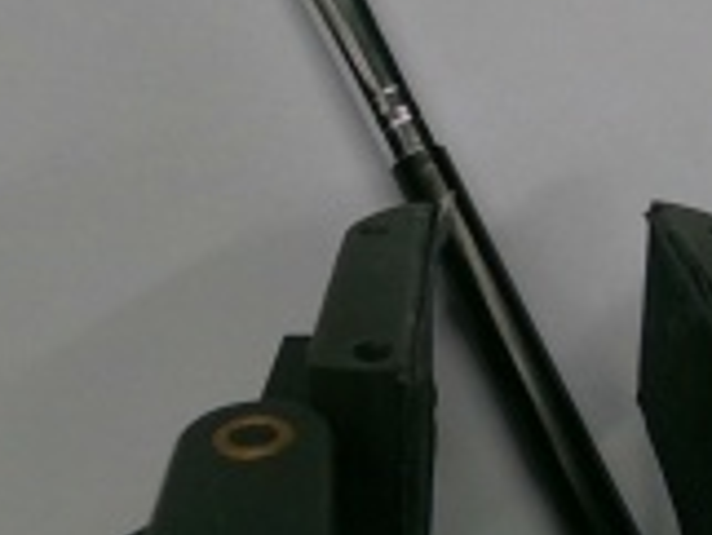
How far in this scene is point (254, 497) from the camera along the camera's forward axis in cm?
6.4

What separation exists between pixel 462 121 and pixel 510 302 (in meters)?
0.03

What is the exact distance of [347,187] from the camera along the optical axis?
123 mm

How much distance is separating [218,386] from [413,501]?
0.148ft

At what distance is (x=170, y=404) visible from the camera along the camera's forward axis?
11.5 cm

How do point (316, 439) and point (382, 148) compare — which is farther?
point (382, 148)

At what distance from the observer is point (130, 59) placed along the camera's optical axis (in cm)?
13.0

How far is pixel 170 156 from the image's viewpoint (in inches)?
4.94

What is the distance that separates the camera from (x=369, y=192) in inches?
4.83

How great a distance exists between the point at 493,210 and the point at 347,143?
2.1cm

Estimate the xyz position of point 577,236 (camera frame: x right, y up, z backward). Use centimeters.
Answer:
(2.8, 0.4, -12.0)

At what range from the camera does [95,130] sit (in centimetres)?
12.7

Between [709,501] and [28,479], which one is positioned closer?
[709,501]

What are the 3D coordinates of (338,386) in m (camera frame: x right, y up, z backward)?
(-0.001, -0.009, -0.071)

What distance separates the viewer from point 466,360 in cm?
11.4

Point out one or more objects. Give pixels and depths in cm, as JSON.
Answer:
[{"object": "thin black makeup brush", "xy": [360, 33], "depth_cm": 12.8}]

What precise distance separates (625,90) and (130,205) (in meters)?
0.07
